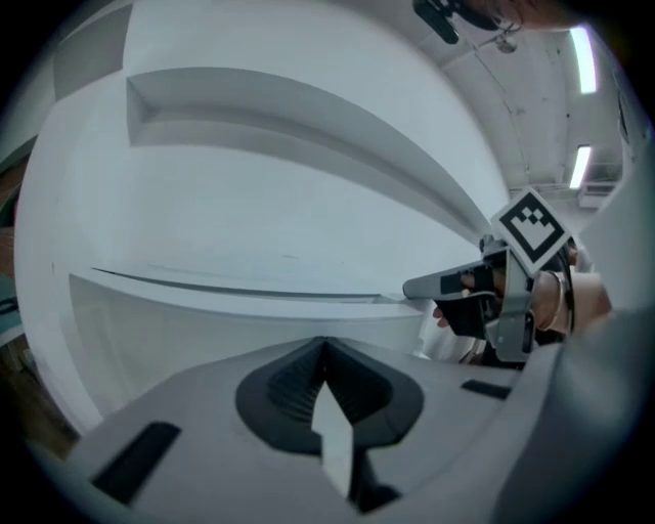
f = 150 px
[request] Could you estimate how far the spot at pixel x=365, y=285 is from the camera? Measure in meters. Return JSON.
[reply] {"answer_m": 0.56}
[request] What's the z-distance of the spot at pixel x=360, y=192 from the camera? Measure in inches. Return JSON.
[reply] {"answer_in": 21}
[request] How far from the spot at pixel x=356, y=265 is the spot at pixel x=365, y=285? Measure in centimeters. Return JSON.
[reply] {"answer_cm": 9}
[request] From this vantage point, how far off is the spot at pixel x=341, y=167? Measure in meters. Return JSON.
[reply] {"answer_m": 0.49}
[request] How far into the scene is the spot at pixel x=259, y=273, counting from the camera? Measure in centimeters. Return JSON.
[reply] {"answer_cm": 41}
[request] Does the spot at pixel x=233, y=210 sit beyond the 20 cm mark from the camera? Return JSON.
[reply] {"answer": true}
